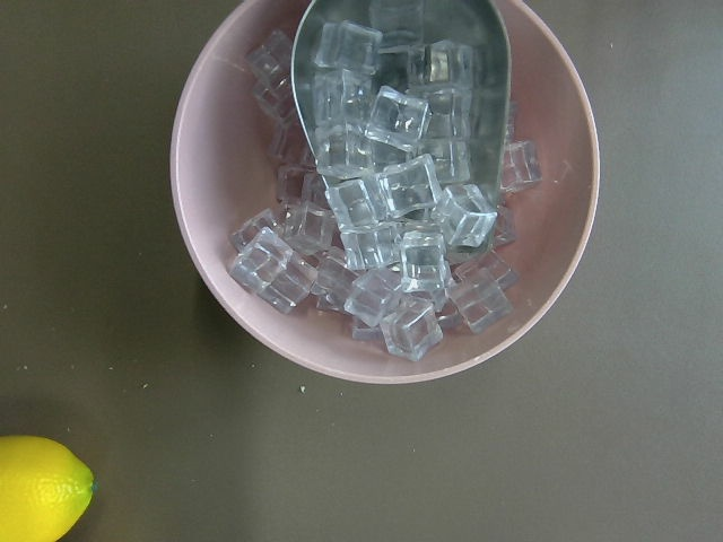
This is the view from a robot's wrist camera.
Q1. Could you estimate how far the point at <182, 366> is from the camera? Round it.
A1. Its depth is about 33 centimetres.

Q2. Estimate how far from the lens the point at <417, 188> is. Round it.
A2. I'd estimate 25 centimetres.

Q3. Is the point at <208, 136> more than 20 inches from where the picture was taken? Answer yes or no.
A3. no

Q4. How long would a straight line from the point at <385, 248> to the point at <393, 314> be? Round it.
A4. They're about 3 centimetres apart.

